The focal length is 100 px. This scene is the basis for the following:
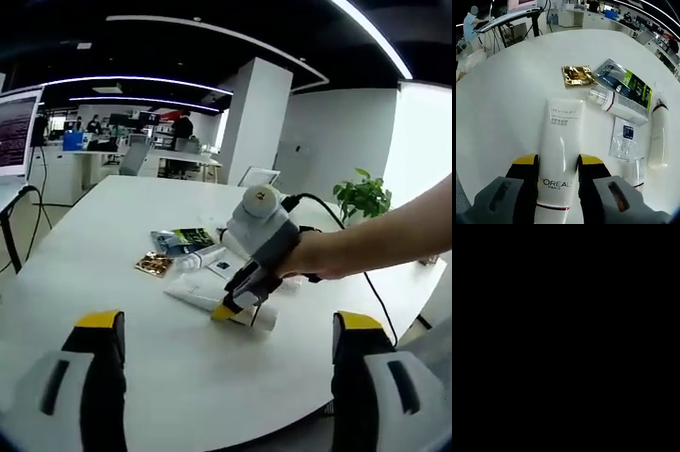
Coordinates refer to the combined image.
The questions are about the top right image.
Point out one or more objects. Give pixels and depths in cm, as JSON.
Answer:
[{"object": "bench", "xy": [504, 93], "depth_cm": 16.5}]

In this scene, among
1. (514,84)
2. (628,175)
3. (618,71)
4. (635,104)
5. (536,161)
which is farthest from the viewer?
(618,71)

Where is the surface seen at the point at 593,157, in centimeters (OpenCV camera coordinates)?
(2.9, 5.0, 9.8)

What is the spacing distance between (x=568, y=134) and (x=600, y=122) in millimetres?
56

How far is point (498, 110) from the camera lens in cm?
14.7

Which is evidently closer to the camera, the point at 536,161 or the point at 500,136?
the point at 536,161

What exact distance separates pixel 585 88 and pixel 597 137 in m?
0.093

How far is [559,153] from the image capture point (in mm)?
112

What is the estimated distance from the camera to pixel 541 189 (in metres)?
0.088

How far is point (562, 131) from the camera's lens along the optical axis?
0.134 m

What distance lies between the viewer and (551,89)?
17.4 centimetres

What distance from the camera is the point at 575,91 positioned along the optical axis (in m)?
0.177

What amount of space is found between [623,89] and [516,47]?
14.25 inches

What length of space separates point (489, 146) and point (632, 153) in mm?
234

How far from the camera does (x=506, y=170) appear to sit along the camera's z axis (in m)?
0.104

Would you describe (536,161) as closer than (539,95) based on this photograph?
Yes

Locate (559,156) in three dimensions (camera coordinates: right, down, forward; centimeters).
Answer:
(-1.0, 5.3, 11.0)

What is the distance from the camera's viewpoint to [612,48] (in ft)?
0.971
